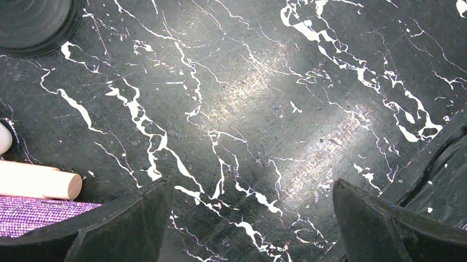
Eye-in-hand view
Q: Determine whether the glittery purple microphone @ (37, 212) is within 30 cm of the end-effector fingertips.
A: Yes
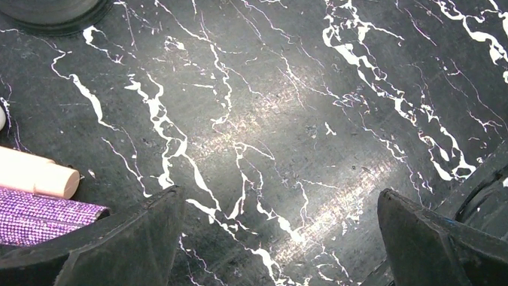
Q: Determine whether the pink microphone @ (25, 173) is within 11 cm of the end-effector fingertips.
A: No
